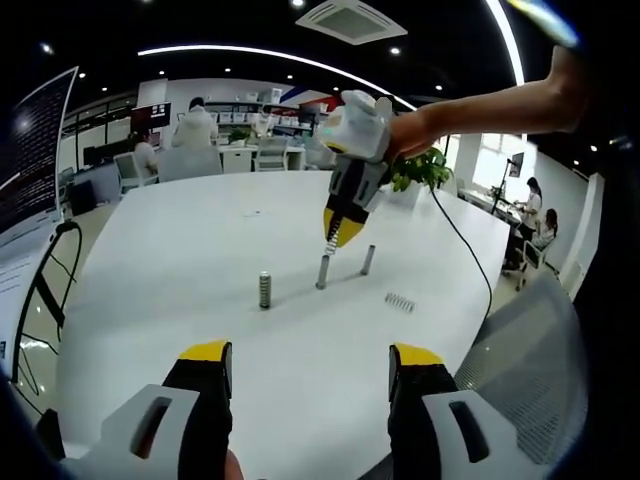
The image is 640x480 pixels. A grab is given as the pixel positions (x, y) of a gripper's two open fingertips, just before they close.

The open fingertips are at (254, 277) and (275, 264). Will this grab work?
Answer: No

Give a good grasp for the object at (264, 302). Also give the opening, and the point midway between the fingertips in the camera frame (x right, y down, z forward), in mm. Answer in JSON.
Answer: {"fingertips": [[256, 298], [273, 287]], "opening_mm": 32, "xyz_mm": [-67, 58, 276]}

